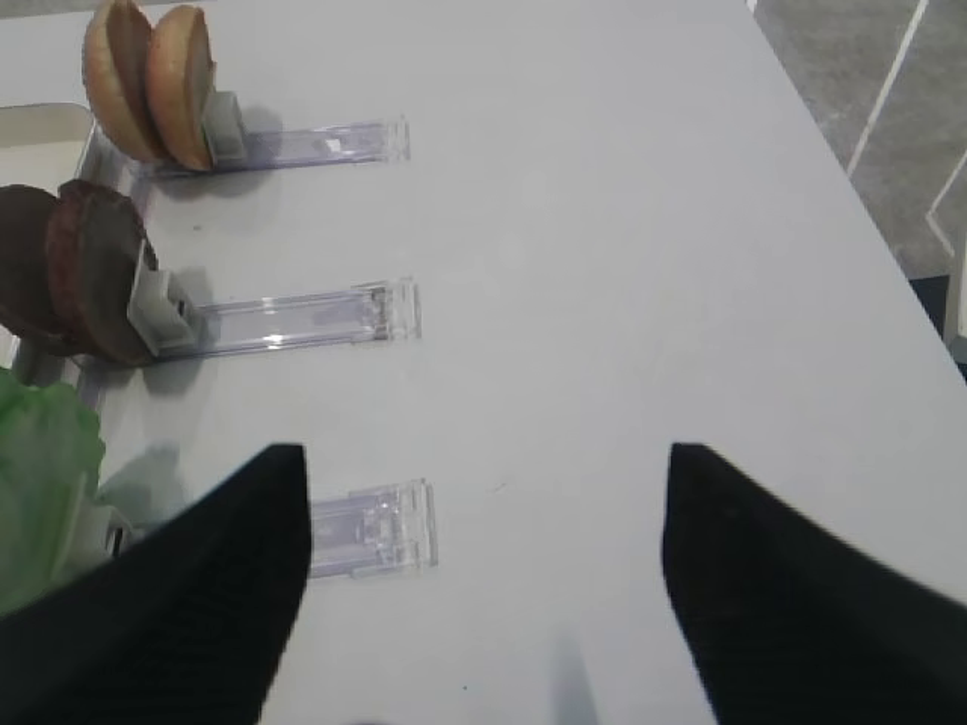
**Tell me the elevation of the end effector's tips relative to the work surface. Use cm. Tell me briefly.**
The drop is 20.8 cm.

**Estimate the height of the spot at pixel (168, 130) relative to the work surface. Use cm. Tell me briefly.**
It's 5.2 cm up.

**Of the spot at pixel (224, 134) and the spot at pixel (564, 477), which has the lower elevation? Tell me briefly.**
It's the spot at pixel (564, 477).

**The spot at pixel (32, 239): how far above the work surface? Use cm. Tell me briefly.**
It's 7.1 cm up.

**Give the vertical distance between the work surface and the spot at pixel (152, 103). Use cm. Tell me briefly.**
It's 6.4 cm up.

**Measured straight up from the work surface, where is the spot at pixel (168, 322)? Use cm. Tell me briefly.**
It's 2.5 cm up.

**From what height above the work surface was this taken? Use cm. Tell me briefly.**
The camera is at 32.2 cm.

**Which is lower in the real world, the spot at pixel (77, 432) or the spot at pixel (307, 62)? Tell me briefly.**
The spot at pixel (307, 62) is lower.

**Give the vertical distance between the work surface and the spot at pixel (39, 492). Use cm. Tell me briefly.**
It's 6.6 cm up.

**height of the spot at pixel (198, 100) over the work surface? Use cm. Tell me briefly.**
Its height is 5.7 cm.

